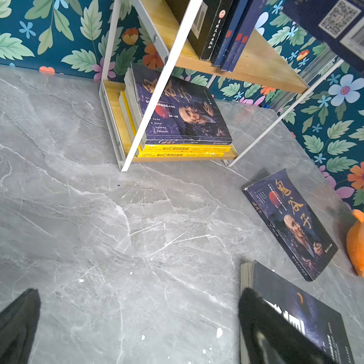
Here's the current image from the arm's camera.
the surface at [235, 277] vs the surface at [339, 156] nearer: surface at [235, 277]
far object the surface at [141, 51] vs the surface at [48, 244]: surface at [141, 51]
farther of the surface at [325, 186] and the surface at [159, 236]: surface at [325, 186]
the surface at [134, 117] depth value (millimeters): 368
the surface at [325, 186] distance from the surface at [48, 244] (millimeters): 803
